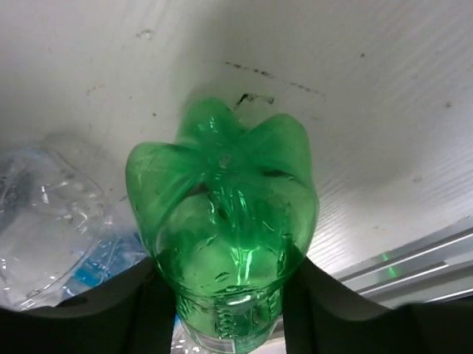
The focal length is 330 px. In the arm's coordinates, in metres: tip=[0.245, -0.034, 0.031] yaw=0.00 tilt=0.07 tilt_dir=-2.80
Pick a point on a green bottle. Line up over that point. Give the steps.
Green bottle: pixel (223, 198)
Spot straight below the gripper: (232, 240)
Error right in the image ≈ 0.000 m
Error up in the image ≈ 0.051 m
Image right, in the arm's axes = (cos(yaw), sin(yaw)) = (cos(0.00), sin(0.00)) = (1.000, 0.000)
Image up, in the arm's axes = (-sin(yaw), cos(yaw)) = (0.000, 1.000)
Move = error right · image right + error up · image up = 0.000 · (1.000, 0.000) + 0.051 · (0.000, 1.000) = (0.000, 0.051) m
Goal = tip + move = (0.245, -0.034) + (0.000, 0.051) = (0.245, 0.017) m
Distance to move = √(0.000² + 0.051²) = 0.051 m
Lined up already (within 0.02 m)? 0.051 ≥ 0.02, so no
